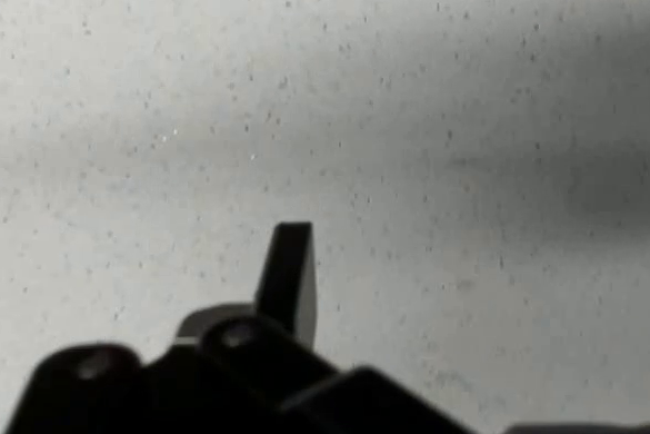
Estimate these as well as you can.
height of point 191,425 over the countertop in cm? Roughly 30.7 cm
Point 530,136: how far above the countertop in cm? Roughly 0.0 cm
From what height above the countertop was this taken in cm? Roughly 39.8 cm
